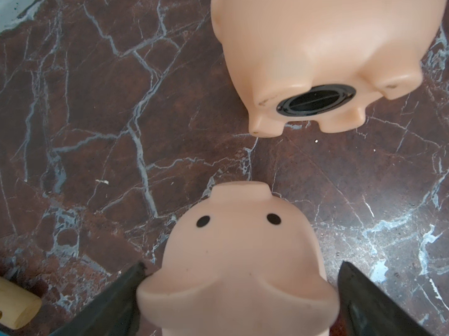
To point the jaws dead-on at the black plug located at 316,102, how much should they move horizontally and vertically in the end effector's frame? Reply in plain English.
The alignment correction needed for the black plug located at 316,102 in the gripper's frame is 4.5 centimetres to the right and 5.8 centimetres up.
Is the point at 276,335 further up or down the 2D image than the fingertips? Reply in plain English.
In the 2D image, the point at 276,335 appears further down.
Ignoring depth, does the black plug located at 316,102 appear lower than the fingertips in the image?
No.
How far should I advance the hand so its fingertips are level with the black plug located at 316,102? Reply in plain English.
The gripper's remaining advance to be level with the black plug located at 316,102 is 6.4 centimetres.
